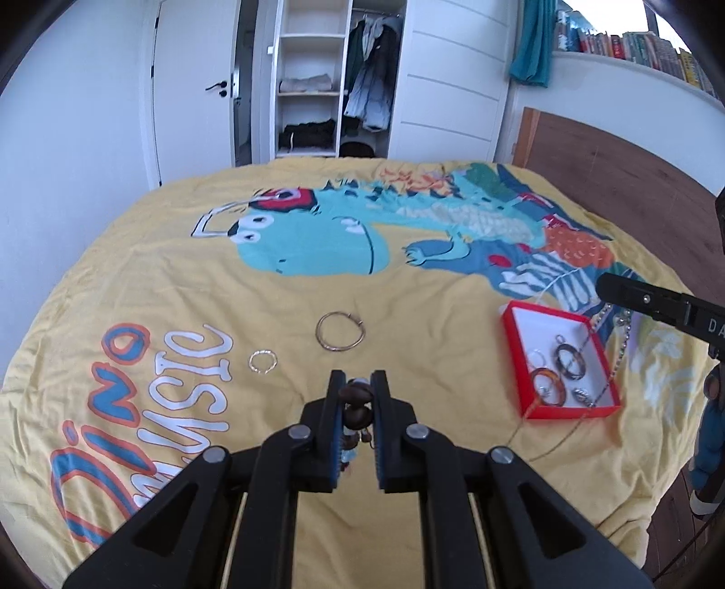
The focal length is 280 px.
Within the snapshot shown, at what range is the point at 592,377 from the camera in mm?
354

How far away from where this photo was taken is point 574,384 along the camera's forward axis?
13.59 inches

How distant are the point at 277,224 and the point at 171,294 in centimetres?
31.0

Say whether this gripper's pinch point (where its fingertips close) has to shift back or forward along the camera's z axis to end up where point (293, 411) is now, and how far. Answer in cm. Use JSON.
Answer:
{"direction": "forward", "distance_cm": 16.9}

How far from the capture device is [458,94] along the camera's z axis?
1.195 meters

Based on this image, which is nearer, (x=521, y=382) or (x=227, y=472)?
(x=227, y=472)

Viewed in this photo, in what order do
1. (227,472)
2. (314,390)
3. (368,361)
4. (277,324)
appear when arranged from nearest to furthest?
1. (227,472)
2. (314,390)
3. (368,361)
4. (277,324)

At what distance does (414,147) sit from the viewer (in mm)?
1406

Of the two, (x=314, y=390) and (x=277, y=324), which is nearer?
(x=314, y=390)

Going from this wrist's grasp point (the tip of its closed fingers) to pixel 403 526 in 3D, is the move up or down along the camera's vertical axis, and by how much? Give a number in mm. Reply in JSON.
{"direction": "down", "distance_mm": 180}

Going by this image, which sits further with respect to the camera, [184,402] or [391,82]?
[391,82]

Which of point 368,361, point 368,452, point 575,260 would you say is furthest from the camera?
point 575,260

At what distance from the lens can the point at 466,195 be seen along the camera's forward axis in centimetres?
92.6

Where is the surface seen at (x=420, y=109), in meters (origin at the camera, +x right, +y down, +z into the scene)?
(0.345, -1.099, 1.254)

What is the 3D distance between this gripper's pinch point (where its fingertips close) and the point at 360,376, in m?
0.225

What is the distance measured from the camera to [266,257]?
1.692ft

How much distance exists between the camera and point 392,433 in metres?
0.080

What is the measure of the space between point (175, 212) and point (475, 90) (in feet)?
5.494

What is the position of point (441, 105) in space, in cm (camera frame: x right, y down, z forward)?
(46.8, -114.5, 124.0)

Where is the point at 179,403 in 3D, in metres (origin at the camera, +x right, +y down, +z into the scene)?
(-0.219, 0.119, 0.273)

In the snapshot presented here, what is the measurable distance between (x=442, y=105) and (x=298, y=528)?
1.796 meters

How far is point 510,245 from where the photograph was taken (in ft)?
2.112

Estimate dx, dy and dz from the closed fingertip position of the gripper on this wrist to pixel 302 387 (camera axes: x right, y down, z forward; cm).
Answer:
(-6.9, 6.5, 19.5)

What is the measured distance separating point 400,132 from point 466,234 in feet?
3.388

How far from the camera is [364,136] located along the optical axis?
1.701 meters

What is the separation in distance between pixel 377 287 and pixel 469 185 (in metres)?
0.816

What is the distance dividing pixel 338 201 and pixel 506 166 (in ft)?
2.669
